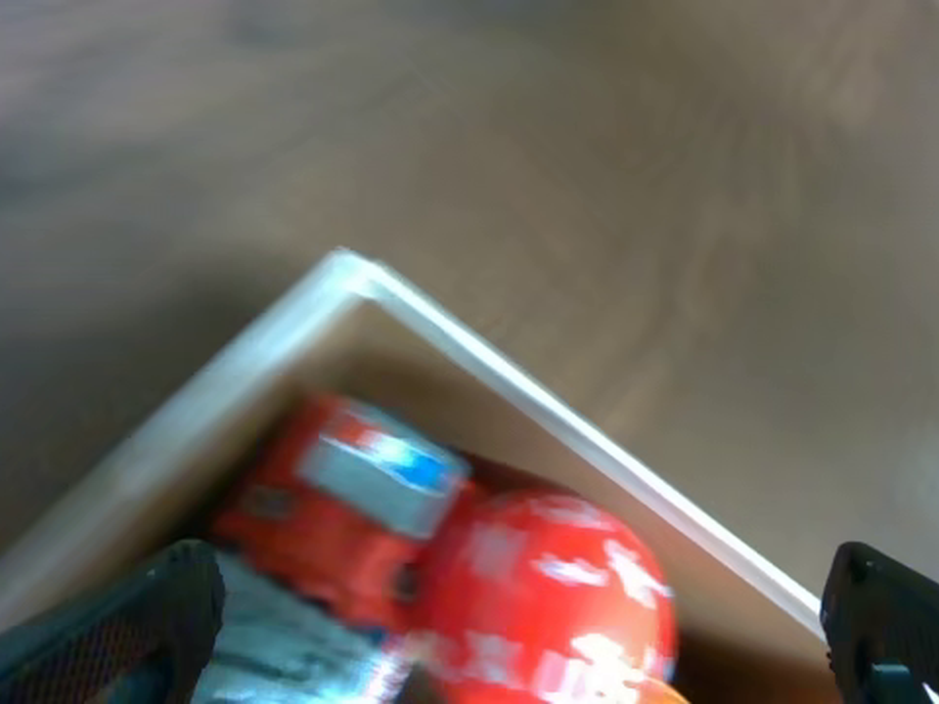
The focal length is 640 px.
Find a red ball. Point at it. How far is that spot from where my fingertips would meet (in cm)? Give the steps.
Where the fingertips would meet: pixel (505, 578), depth ≈ 9.5 cm
Red ball: pixel (548, 622), depth ≈ 14.5 cm
Forward = object depth - fingertip depth = 14.5 - 9.5 = 5.0 cm
Right of the fingertips ≈ 0.9 cm
Down from the fingertips ≈ 2.8 cm
Total distance = sqrt(forward^2 + right^2 + down^2) = sqrt(5.0^2 + 0.9^2 + 2.8^2) = 5.8 cm
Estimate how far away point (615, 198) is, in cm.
33.9
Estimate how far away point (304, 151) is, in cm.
28.6
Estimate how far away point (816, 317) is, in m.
0.353
